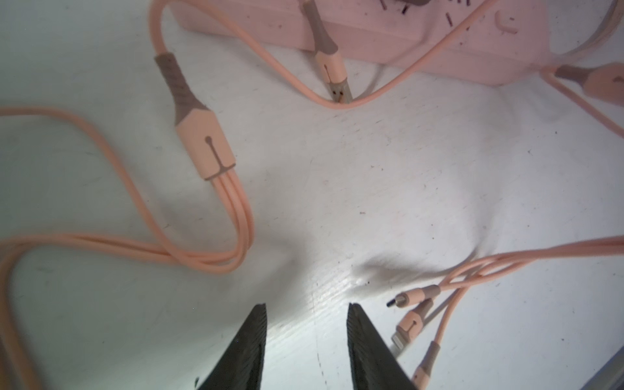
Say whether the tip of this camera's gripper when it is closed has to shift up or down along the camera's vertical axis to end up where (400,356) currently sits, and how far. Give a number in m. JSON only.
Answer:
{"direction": "down", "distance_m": 0.049}

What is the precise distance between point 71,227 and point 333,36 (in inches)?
6.22

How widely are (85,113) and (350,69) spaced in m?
0.143

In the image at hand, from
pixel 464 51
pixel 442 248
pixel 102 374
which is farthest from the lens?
pixel 442 248

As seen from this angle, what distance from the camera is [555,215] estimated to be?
0.175 meters

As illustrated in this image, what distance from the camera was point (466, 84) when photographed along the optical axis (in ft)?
0.520

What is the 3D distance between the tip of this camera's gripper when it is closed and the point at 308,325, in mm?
41

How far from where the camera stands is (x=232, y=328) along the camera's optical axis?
0.119m

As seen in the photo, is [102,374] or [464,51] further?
[464,51]

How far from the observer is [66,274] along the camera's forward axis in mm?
103

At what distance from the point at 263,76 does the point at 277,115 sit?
2.2 centimetres

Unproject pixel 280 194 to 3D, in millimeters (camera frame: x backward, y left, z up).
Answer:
(-126, 16, -1)

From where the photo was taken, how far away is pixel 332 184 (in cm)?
13.3

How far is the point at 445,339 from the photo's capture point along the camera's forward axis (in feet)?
0.489

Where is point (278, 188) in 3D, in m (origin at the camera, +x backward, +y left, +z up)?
(-0.126, 0.017, 0.002)

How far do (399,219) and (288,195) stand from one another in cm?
7.4

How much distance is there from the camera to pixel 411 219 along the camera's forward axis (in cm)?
14.5

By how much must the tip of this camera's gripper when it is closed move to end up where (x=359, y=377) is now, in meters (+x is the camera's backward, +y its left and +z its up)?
(0.015, -0.019, -0.014)

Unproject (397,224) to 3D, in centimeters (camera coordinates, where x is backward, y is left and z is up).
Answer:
(-14.3, -5.8, -2.0)

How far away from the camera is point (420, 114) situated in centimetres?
14.9

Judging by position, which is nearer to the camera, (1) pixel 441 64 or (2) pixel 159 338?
(2) pixel 159 338

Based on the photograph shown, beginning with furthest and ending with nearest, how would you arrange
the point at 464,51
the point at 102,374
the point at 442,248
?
the point at 442,248
the point at 464,51
the point at 102,374

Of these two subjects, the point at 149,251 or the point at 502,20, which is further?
the point at 502,20

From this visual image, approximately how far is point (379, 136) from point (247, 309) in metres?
0.125

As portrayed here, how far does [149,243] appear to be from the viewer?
0.111 meters

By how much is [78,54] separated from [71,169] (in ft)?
0.173

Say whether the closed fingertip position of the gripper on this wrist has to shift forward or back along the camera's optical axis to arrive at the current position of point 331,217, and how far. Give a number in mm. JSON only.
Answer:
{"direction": "forward", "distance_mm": 37}
